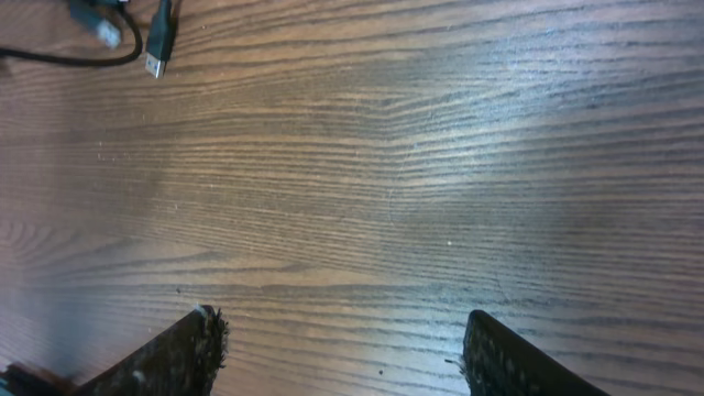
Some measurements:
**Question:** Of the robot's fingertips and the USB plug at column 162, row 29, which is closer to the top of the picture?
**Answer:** The USB plug at column 162, row 29 is nearer the top of the picture than the robot's fingertips.

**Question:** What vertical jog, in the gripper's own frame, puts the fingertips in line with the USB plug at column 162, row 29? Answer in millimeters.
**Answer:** In the gripper frame, the vertical correction needed to align with the USB plug at column 162, row 29 is 75 millimeters up.

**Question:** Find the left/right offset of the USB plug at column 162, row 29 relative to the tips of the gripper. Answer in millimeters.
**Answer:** Roughly 120 millimeters left for the USB plug at column 162, row 29.

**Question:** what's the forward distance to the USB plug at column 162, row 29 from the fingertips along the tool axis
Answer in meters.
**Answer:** 0.177 meters.

